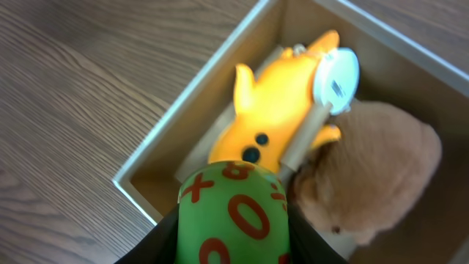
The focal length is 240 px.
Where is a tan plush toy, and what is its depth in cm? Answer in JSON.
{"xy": [360, 182], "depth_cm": 15.1}
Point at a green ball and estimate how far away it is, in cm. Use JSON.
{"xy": [233, 216], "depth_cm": 6.8}
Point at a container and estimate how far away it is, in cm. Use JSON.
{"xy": [409, 79], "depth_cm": 16.4}
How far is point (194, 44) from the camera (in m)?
0.27
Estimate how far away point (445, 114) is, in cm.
16.8
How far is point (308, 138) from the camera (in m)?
0.18
